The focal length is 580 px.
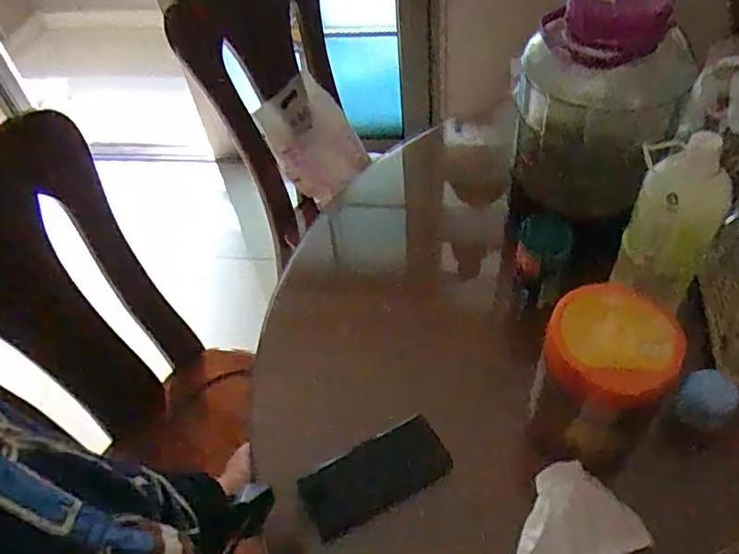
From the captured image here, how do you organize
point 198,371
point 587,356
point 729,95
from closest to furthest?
1. point 587,356
2. point 729,95
3. point 198,371

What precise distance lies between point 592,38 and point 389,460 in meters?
0.570

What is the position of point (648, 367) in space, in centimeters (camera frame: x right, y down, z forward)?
(26.0, 8.4, 53.0)

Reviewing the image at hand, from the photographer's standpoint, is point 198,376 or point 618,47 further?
point 198,376

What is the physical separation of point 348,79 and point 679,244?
1.571 metres

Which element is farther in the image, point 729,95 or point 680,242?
point 729,95

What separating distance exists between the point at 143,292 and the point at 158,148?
1579mm

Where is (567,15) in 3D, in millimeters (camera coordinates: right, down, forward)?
(245, -324, 710)

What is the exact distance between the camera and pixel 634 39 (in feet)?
2.265

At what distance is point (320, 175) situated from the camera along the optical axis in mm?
1432

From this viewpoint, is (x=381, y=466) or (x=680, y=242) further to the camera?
(x=381, y=466)

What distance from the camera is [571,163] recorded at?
807 mm

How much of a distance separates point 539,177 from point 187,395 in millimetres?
838

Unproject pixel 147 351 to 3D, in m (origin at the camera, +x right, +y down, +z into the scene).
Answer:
(-0.420, 0.142, 1.135)

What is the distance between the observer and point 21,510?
0.692 ft

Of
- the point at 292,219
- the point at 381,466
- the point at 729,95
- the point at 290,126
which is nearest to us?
the point at 381,466

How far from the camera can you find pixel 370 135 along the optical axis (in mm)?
2126

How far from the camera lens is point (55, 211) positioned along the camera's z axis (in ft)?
3.130

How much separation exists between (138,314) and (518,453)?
80.3cm

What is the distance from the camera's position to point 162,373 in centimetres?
119.5

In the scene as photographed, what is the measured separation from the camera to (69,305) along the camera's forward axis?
1.045 meters

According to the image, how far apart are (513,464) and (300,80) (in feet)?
3.201

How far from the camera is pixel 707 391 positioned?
66.6cm
